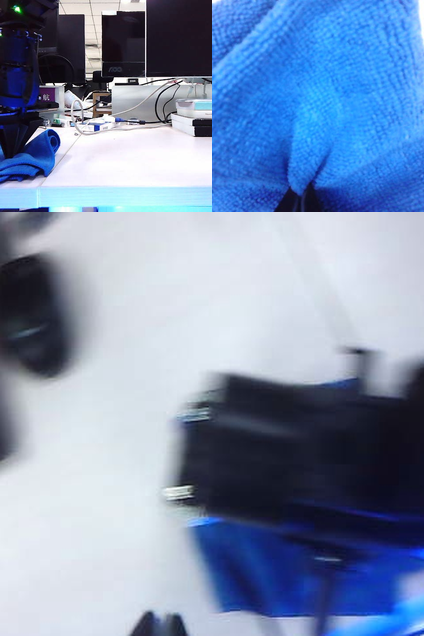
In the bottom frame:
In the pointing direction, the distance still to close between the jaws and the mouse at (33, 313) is 37.4 cm.
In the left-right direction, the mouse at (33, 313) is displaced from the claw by 14.1 cm to the left.
